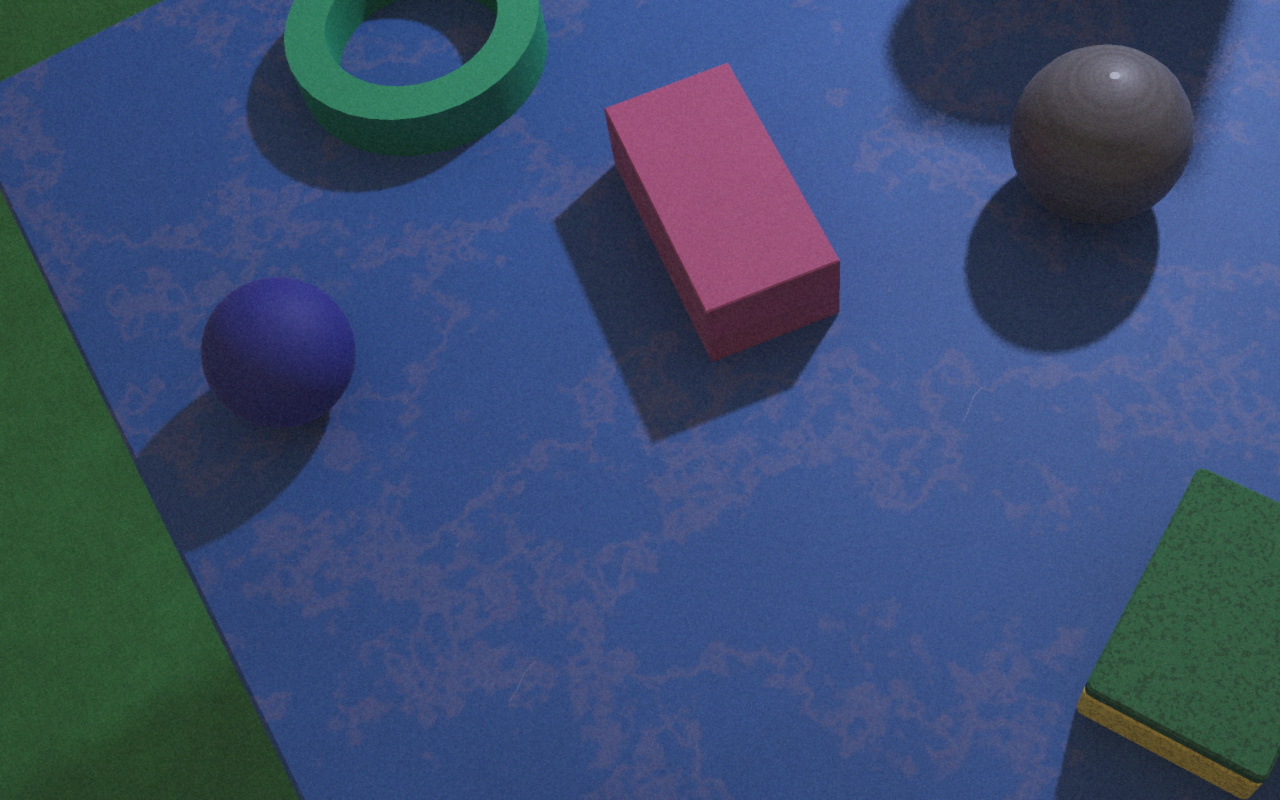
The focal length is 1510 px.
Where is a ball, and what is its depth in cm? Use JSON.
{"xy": [1101, 134], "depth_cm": 54.0}
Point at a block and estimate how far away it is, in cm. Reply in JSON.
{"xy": [723, 212], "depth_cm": 56.9}
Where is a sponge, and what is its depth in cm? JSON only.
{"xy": [1202, 641], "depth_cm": 48.0}
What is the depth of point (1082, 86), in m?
0.544
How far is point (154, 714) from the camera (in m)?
1.318
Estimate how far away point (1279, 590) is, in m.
0.486
